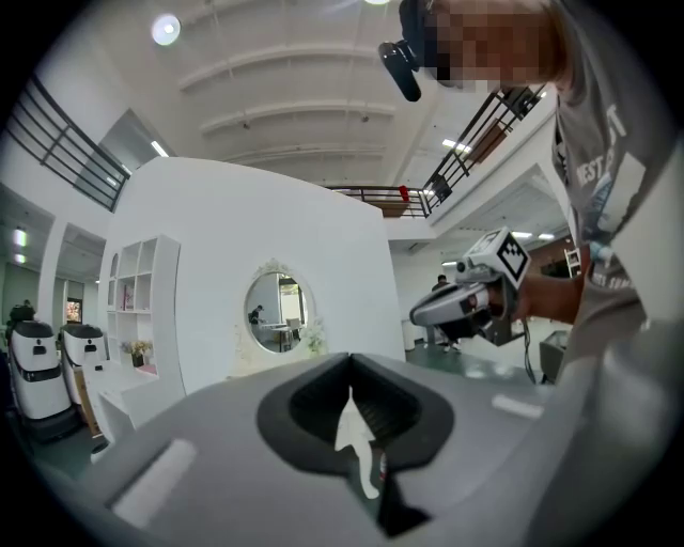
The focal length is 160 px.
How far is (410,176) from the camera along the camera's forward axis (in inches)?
183.02

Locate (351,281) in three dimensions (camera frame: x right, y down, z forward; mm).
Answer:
(53, 61, 1204)

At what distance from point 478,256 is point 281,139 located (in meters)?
5.484

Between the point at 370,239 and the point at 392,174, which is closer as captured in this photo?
the point at 370,239

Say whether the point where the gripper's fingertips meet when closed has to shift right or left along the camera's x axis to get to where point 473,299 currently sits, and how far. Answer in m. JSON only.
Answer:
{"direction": "right", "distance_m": 0.159}

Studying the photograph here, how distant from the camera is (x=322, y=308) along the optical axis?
113.7cm

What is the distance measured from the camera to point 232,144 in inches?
133.78

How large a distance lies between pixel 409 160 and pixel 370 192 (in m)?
1.887

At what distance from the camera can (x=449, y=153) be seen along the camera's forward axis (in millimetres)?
2199

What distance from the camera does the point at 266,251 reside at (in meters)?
1.175

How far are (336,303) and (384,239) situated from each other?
0.659 m

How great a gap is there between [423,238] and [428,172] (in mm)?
3195

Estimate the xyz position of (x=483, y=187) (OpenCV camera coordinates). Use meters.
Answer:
(1.951, -1.207, 1.674)

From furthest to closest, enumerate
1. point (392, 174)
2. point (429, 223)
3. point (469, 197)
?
point (392, 174)
point (429, 223)
point (469, 197)

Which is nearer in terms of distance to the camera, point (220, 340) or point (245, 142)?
point (220, 340)

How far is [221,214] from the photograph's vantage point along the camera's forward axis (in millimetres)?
1203

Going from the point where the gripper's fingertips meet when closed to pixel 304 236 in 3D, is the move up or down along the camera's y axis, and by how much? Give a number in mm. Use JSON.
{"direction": "up", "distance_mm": 345}

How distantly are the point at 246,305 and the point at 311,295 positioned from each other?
50.5 centimetres

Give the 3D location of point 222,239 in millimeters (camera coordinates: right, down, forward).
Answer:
(-1022, -284, 1158)

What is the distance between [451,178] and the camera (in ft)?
8.998

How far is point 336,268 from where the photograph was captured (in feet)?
3.969

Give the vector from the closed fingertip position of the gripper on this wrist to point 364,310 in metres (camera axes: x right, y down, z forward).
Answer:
(0.147, 0.221, 1.063)

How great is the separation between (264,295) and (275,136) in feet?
15.912

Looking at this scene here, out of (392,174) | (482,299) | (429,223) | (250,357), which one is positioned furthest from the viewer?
(392,174)

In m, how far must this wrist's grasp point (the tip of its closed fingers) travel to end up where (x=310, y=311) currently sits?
1.032

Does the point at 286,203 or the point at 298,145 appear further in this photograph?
the point at 298,145

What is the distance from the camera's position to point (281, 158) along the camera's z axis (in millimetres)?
4240
